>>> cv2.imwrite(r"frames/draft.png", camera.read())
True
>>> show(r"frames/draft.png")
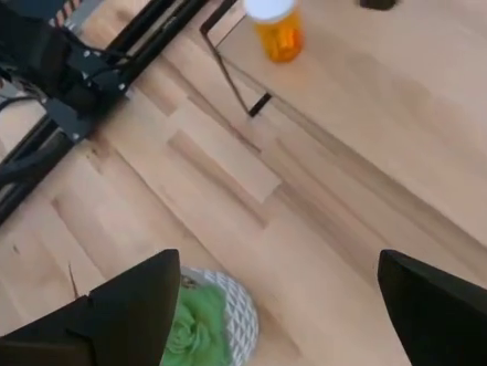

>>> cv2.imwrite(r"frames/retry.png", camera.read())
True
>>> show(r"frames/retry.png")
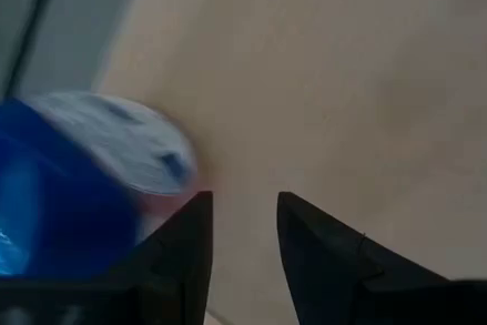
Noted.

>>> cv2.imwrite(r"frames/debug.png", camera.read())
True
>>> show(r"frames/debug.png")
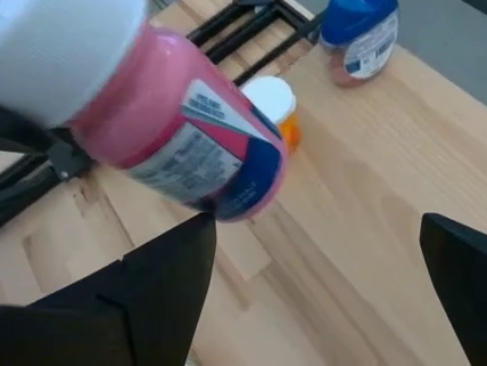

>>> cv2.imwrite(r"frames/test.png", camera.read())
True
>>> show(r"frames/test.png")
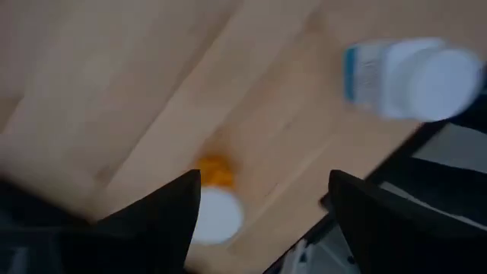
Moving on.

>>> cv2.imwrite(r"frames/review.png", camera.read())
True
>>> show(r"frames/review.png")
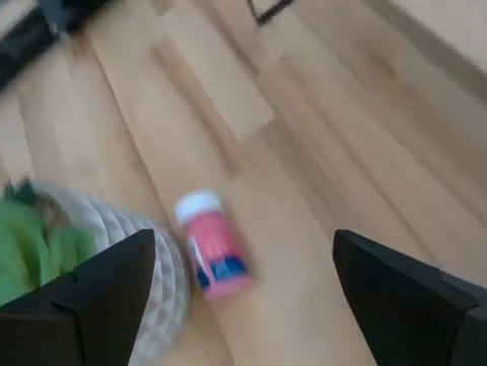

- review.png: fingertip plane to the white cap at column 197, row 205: 14.1 cm
